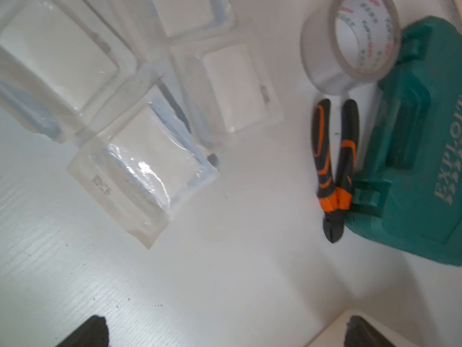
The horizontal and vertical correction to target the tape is fifteen centimetres right and twelve centimetres up.
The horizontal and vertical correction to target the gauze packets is seven centimetres left and one centimetre up.
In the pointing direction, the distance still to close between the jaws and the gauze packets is sixteen centimetres.
